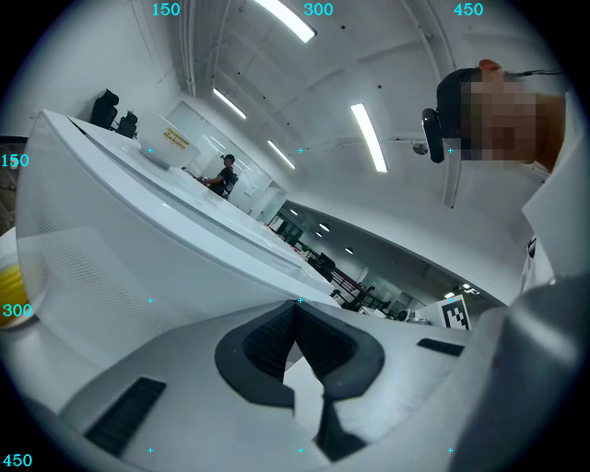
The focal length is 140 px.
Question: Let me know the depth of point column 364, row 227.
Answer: about 3.21 metres

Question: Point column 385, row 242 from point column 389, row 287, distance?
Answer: about 4.91 metres

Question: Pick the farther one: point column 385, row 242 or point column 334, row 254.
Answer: point column 334, row 254

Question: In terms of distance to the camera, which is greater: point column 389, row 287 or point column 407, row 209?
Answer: point column 389, row 287

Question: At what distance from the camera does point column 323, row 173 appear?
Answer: about 4.79 metres

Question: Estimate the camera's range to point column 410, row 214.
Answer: about 2.59 metres

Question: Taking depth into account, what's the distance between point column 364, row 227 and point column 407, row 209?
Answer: about 1.11 metres

